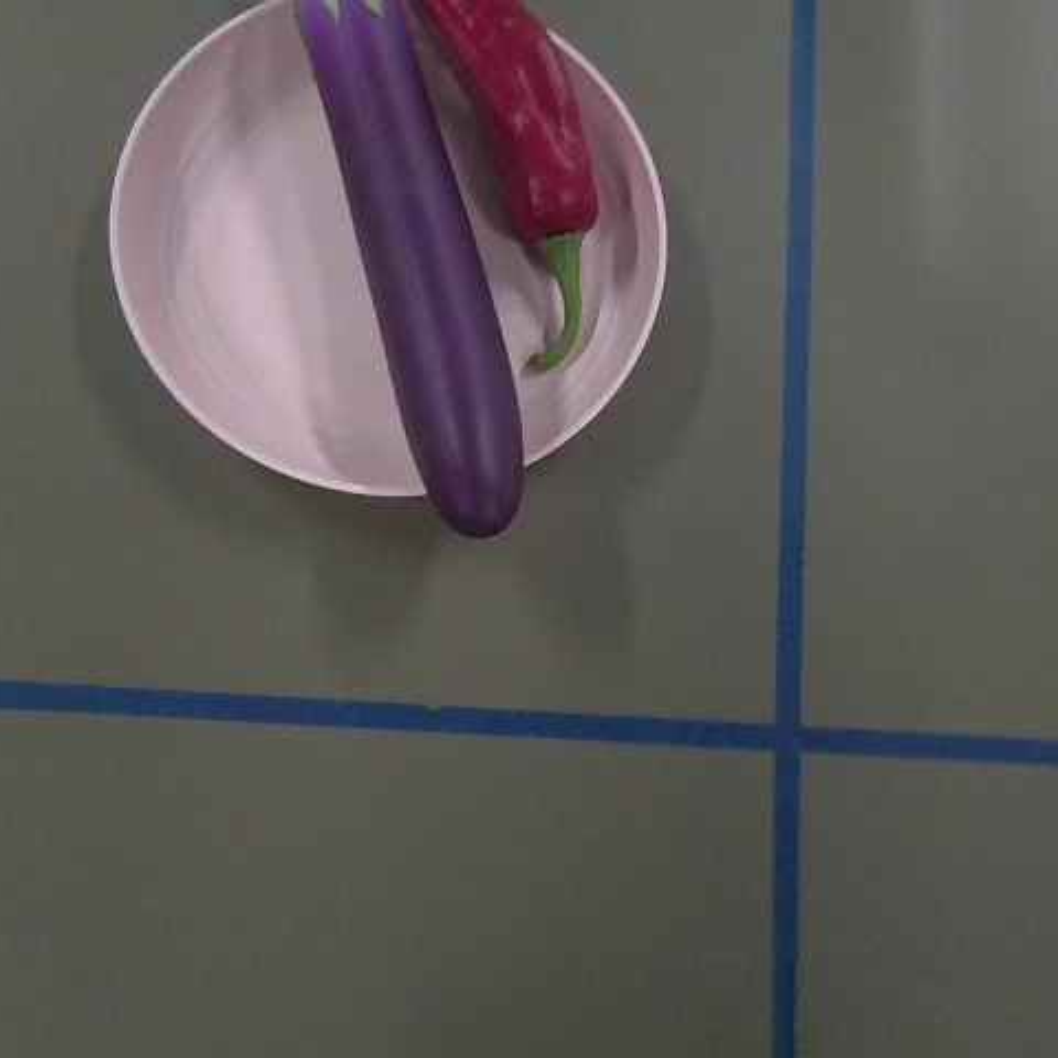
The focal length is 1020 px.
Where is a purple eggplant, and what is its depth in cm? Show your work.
Position in the image: (450, 373)
Opposite edges: (366, 275), (474, 247)
Apparent size = √((474 - 366)² + (275 - 247)²) = 112 px
Physical size ≈ 3.9 cm
Depth = focal length × physical size / apparent size = 1020 × 3.9 / 112 = 35.5 cm
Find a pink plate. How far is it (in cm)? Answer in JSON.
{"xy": [241, 281], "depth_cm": 38.7}
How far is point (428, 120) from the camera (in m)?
0.355
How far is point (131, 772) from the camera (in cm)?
36.7
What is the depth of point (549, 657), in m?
0.386
